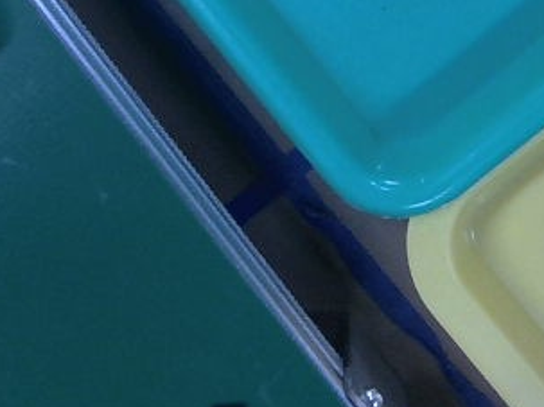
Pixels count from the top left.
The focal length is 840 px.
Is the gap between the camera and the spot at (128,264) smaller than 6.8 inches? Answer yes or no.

No

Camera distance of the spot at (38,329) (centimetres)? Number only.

24.2

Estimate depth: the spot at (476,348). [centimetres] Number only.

27.1

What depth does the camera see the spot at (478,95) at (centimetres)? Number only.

27.4

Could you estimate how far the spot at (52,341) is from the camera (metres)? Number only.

0.242

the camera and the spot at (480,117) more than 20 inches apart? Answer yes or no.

No

